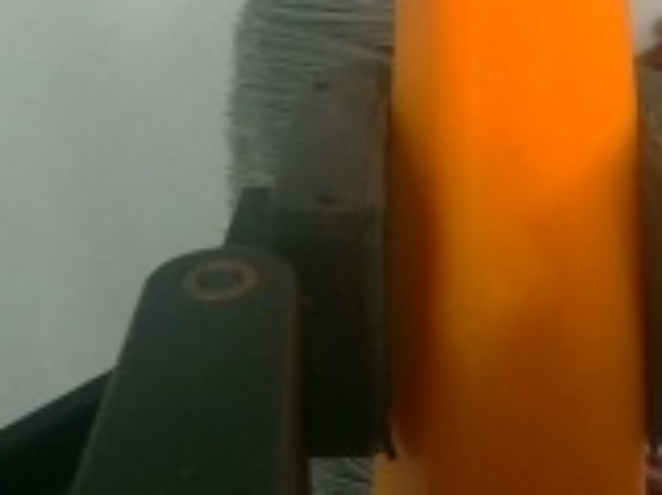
The point at (272, 247) is at a depth of 8 cm.
The point at (447, 193) is at a depth of 8 cm.
The point at (85, 201) is at a depth of 15 cm.
The point at (176, 189) is at a depth of 14 cm.
The point at (281, 268) is at a depth of 8 cm.
The point at (122, 193) is at a depth of 15 cm.
The depth of the point at (343, 476) is 12 cm.
The straight-line distance between the point at (85, 201) and the point at (447, 193) is 8 cm.
